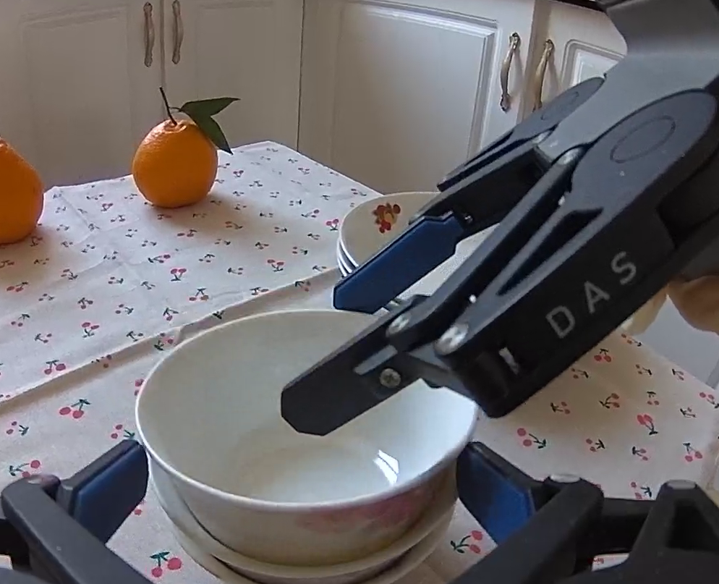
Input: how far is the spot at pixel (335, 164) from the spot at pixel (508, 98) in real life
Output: 54.9 cm
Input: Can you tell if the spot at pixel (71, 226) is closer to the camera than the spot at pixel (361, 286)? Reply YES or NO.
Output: NO
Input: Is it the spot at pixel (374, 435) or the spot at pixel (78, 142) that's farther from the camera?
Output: the spot at pixel (78, 142)
